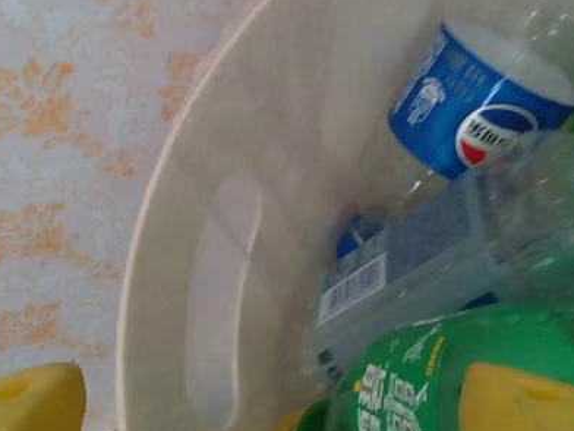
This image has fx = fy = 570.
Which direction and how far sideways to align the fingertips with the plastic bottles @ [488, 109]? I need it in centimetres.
7.3 cm to the right
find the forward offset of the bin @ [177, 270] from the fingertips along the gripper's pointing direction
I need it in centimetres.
about 7.8 cm
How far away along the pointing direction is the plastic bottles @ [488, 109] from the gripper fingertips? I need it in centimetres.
about 11.6 cm
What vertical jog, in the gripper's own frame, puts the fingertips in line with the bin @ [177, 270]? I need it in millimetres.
31 mm down
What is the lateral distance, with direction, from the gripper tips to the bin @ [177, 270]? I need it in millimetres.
30 mm to the left
